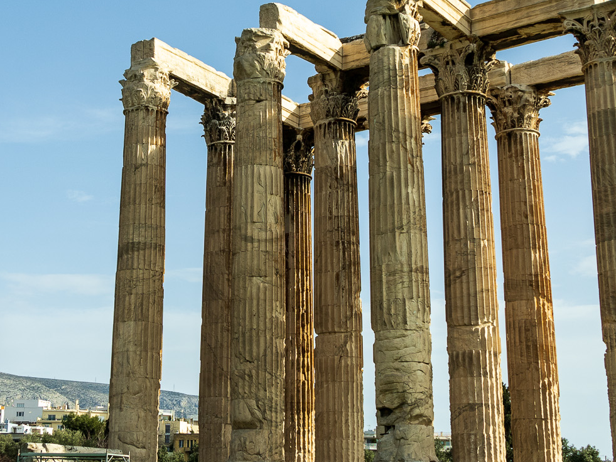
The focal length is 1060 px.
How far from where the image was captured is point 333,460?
31669 millimetres

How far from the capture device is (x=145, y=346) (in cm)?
3247

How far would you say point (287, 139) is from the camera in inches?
1547

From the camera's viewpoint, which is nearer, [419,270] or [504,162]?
[419,270]

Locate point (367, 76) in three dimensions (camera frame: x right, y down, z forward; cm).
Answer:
(196, -513, 3486)

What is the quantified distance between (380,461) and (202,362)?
34.6ft

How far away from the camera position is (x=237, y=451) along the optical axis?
2876 cm

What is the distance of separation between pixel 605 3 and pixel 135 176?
1515 cm

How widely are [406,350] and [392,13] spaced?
9.04 meters

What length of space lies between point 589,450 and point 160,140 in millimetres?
45206

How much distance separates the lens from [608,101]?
1186 inches

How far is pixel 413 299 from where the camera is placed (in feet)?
89.3

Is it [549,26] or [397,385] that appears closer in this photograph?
[397,385]

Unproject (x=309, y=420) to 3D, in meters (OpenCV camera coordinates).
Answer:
(0.04, 6.20, 35.80)

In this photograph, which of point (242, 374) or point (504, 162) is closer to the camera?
point (242, 374)

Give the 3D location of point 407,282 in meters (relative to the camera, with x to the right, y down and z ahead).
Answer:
(2.53, 1.27, 27.30)

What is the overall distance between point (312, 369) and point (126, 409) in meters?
7.30

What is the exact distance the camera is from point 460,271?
105 feet

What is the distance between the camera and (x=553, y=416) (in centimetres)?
3383

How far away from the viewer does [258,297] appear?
97.6 feet

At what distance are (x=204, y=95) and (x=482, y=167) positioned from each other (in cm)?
1011
